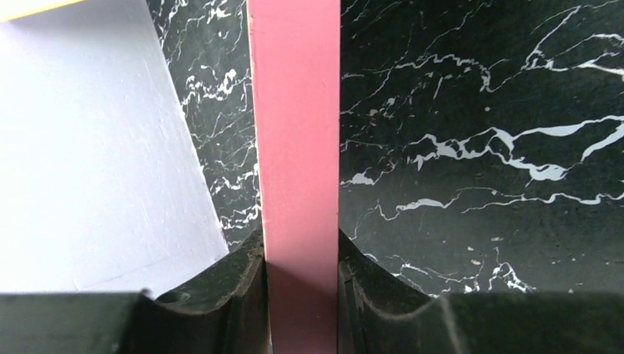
- How far off is the spot at (377,163) from whoever took this picture, in centimetres?
- 34.2 cm
- How far is the spot at (177,299) from where the picture was taken, in centimetres?
- 7.2 cm
- Quick check: how far is the spot at (47,72) from the spot at (177,299), in centimetres?
- 62.2 cm
- Would you say the spot at (47,72) is behind the spot at (499,82), depth-wise, from the camera's view?
- Yes
- Find the depth of the spot at (138,46). Report lengths in centimetres.
- 62.5 cm
